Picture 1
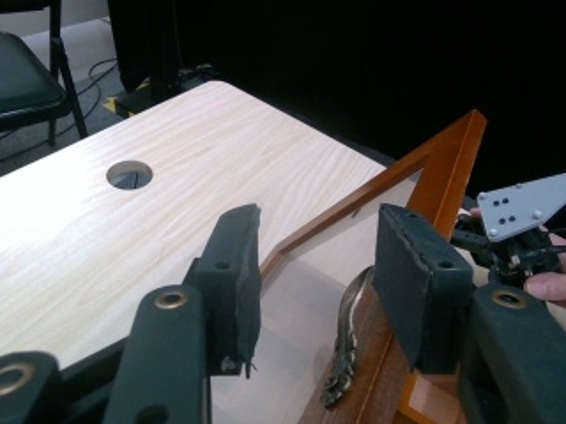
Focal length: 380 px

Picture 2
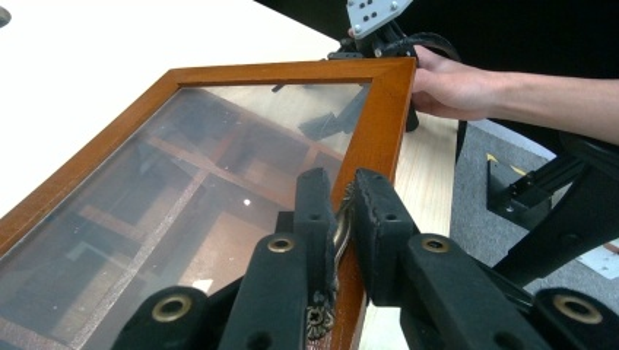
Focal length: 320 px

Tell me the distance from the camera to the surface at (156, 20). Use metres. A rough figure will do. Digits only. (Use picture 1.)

1.30

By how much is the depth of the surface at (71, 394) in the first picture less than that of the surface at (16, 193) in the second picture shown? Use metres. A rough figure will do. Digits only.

0.17

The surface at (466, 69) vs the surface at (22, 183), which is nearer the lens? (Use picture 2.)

surface at (22, 183)

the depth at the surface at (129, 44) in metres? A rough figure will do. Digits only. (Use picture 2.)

0.35

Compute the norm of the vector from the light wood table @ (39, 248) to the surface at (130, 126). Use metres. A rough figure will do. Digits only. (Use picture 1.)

0.21

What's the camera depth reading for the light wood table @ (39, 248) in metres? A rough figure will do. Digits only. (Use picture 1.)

0.35

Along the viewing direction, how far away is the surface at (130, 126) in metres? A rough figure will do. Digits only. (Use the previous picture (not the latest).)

0.50

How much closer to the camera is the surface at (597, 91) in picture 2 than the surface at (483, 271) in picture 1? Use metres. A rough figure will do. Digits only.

0.12

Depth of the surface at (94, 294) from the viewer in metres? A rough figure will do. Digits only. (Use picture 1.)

0.33

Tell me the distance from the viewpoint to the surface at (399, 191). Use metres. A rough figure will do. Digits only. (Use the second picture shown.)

0.34

